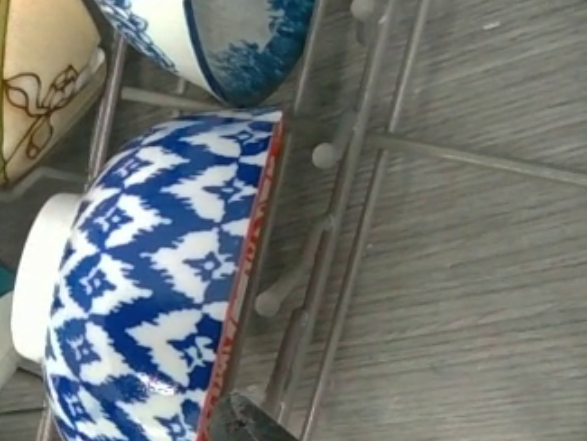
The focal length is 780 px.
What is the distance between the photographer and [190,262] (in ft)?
0.531

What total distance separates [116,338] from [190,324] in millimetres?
17

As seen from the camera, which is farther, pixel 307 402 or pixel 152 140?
pixel 307 402

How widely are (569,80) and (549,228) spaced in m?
0.043

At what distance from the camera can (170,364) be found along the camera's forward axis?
15.8 centimetres

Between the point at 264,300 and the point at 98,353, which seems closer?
the point at 98,353

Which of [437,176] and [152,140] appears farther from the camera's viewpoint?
[437,176]

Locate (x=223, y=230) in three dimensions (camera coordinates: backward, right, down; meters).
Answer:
(-0.164, -0.015, 0.002)

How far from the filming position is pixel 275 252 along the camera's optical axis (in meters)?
0.283

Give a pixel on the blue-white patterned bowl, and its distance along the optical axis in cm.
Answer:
[150,324], 16.0 cm

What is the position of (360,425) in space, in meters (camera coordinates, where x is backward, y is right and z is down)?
(-0.275, 0.022, 0.071)

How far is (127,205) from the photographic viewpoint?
17.3 cm

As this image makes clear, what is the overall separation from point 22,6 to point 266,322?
0.135m

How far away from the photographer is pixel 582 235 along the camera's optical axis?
0.838 feet

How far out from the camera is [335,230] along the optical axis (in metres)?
0.233

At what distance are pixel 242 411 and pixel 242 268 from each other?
4.2 centimetres

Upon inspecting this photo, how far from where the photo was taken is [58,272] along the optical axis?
0.176 meters

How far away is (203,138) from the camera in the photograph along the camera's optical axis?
183 millimetres
